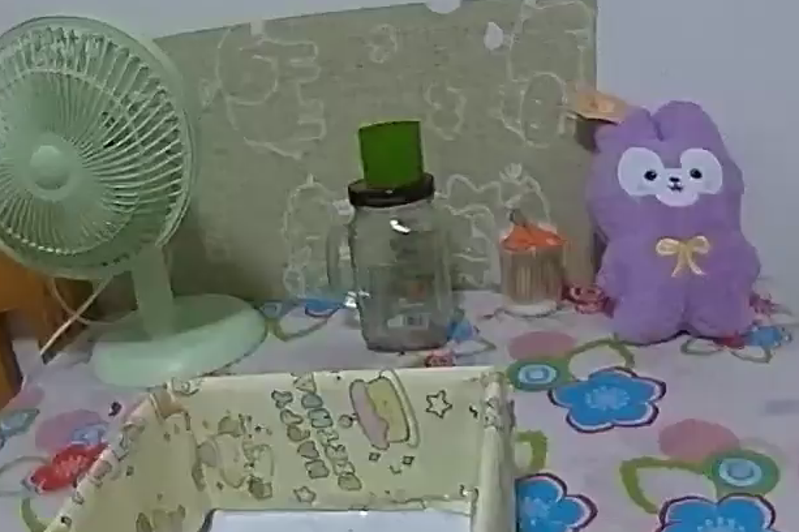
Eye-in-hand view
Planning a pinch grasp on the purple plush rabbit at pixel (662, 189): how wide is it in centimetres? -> 12.3 cm.
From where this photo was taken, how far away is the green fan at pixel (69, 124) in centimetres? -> 51.9 cm.
